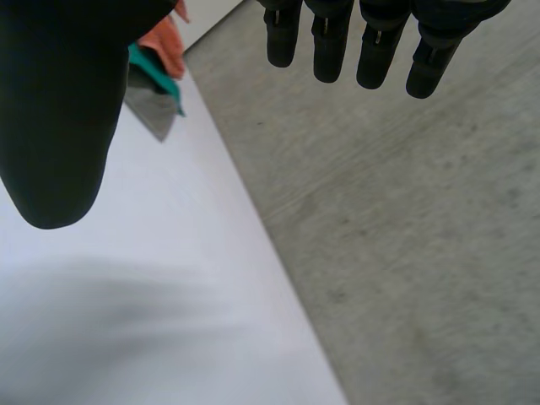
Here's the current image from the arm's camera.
depth of the point at (x=451, y=391) Answer: 49.3 cm
depth of the point at (x=256, y=152) Answer: 76.3 cm
depth of the point at (x=234, y=376) Answer: 33.0 cm
depth of the point at (x=454, y=267) Answer: 53.2 cm
depth of the point at (x=372, y=175) Answer: 62.9 cm
